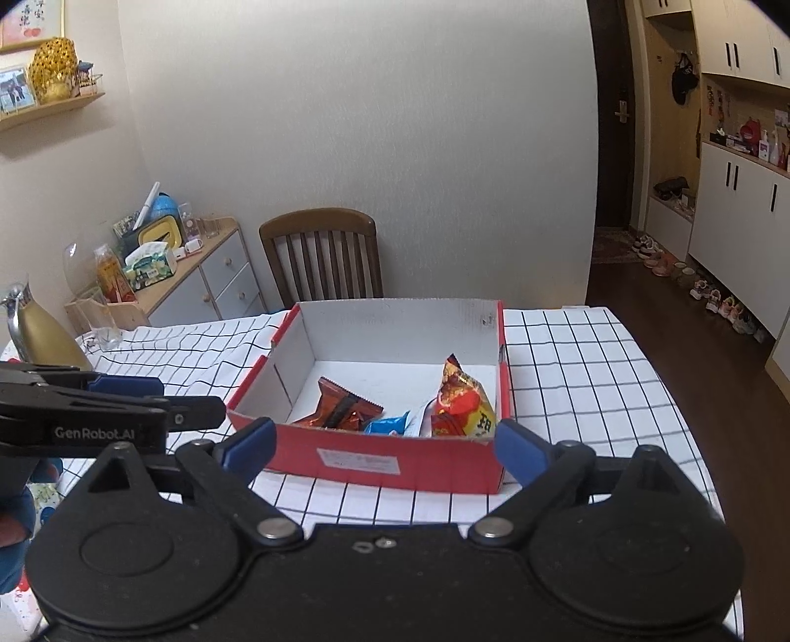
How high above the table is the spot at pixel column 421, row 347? Around 1.1 inches.
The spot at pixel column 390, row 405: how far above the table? Around 0.0 inches.
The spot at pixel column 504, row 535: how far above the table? Around 11.3 inches.
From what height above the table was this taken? Around 13.8 inches.
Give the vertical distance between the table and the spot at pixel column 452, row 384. Around 3.1 inches.
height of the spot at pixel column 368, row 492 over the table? Around 0.0 inches.
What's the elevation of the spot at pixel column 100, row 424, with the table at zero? Around 10.6 inches.
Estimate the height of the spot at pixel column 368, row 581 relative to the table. Around 11.6 inches.
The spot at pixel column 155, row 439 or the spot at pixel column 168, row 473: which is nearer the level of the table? The spot at pixel column 155, row 439.
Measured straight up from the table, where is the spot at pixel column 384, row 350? Around 0.8 inches.
